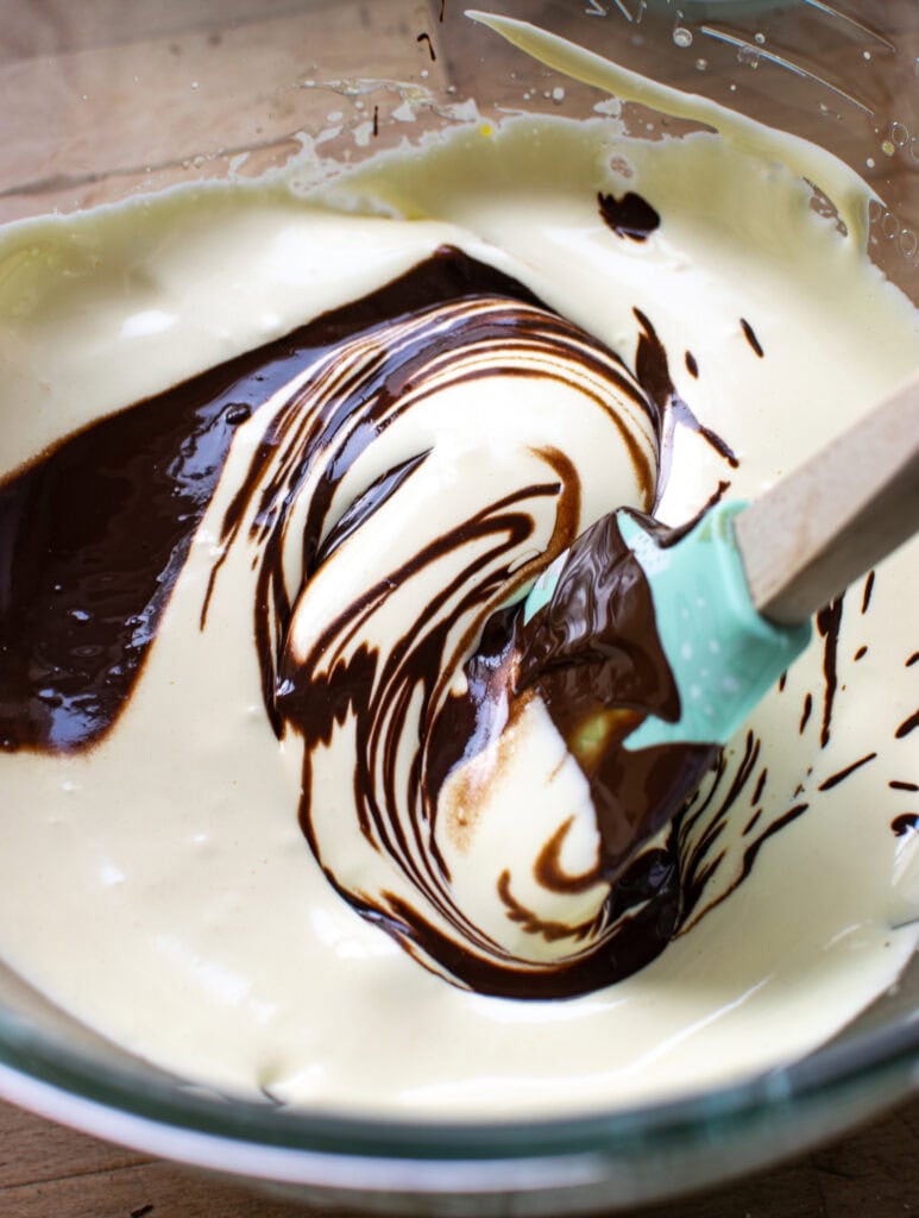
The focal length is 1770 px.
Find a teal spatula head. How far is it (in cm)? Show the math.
Position in the image: (699, 626)
Edge pixels: (625, 509), (741, 726)
Apparent span = sqrt((741 - 625)^2 + (726 - 509)^2) = 246 px
Real span ≈ 5.2 cm
Depth = focal length * real span / apparent span = 1770 * 5.2 / 246 = 37.4 cm
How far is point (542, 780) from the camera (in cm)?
41.3
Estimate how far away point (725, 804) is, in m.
0.445
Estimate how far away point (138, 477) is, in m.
0.460
